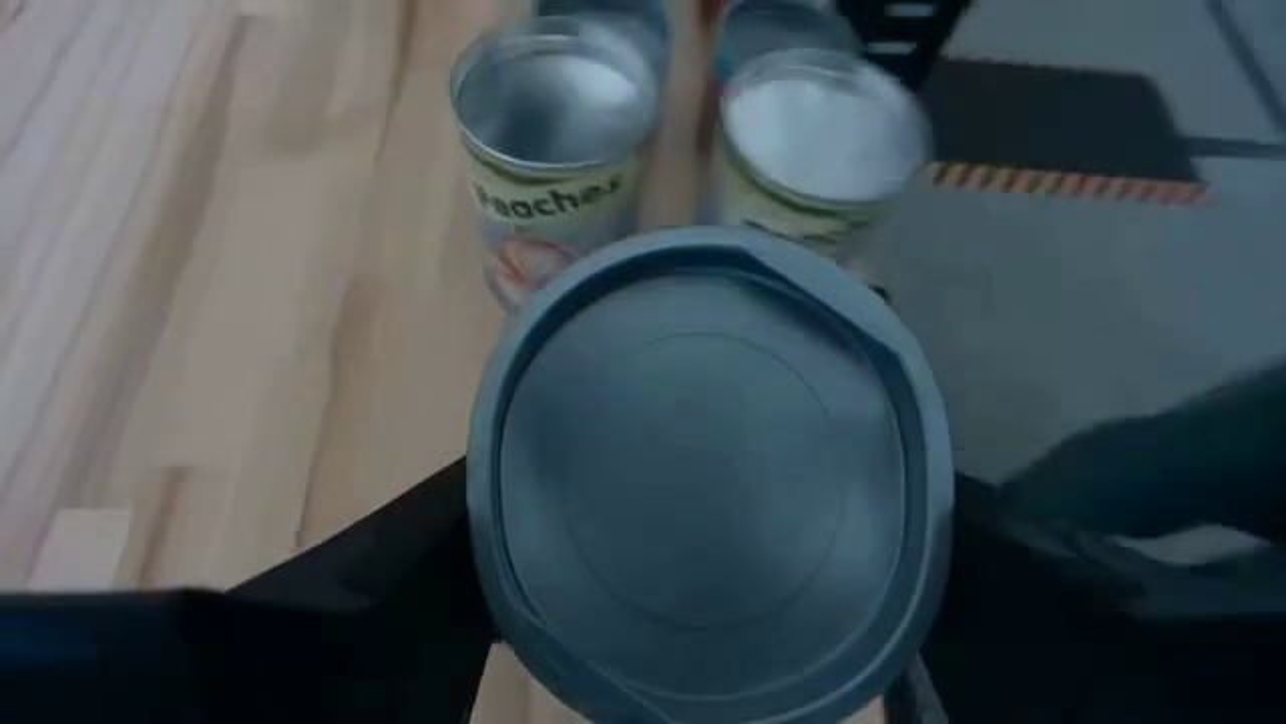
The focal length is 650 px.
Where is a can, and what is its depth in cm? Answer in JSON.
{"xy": [555, 103], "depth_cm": 21.9}
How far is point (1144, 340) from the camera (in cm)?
149.0
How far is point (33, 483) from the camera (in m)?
0.38
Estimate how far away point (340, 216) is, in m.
0.48
